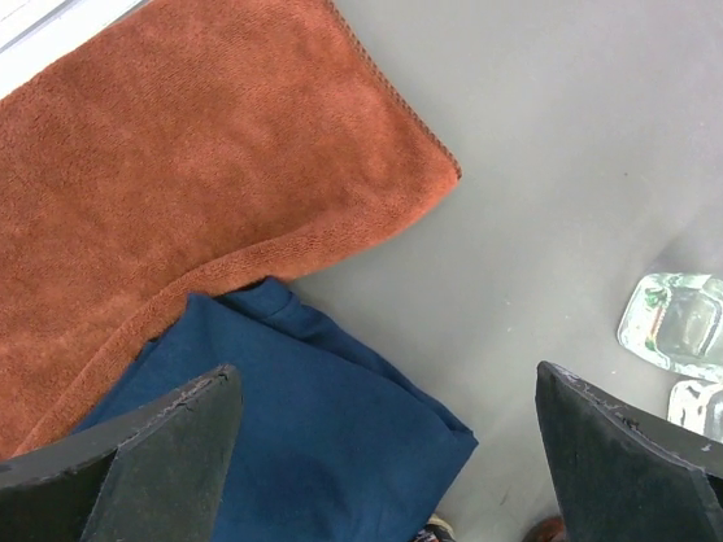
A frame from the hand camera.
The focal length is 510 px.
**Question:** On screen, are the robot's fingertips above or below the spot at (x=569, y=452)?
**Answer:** above

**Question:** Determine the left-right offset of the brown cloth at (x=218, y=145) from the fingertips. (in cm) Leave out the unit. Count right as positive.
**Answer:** -8.8

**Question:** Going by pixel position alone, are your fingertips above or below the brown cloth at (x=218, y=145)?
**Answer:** below

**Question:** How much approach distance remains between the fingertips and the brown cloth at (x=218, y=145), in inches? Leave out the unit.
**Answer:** 6.0

